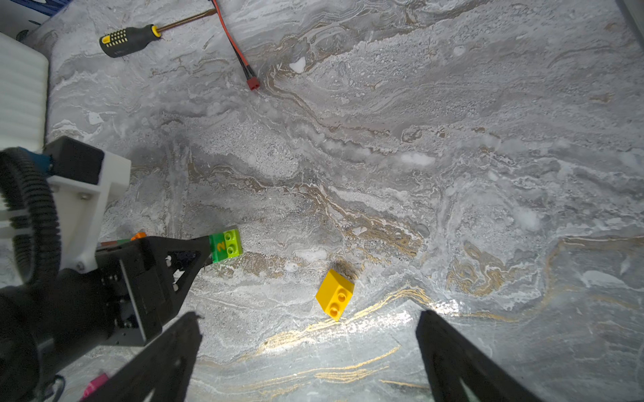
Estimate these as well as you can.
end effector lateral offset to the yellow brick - right 2.1 cm
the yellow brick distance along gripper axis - 10.3 cm
